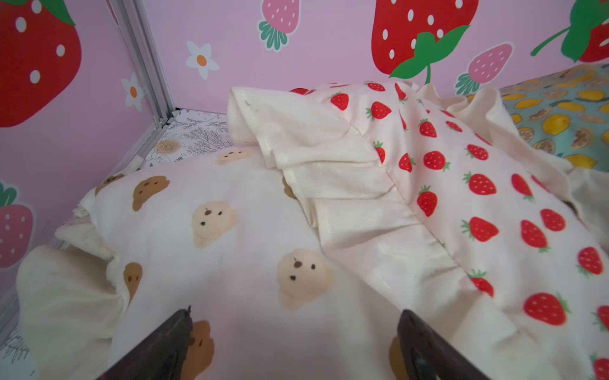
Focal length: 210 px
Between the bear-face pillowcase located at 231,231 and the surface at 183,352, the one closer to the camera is the surface at 183,352.
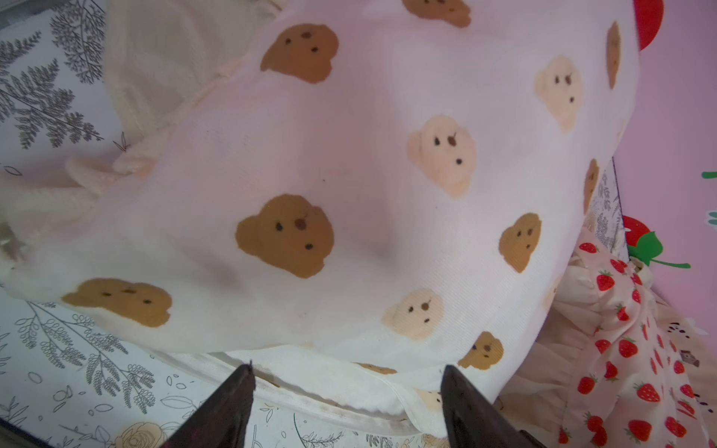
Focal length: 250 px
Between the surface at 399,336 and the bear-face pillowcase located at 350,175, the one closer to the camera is the bear-face pillowcase located at 350,175.
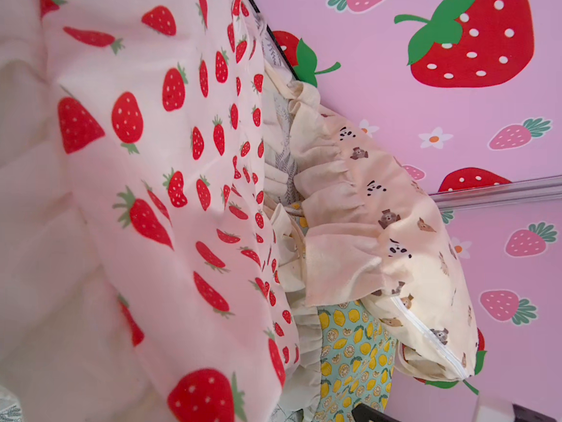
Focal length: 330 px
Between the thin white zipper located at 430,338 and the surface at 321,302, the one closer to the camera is the surface at 321,302.
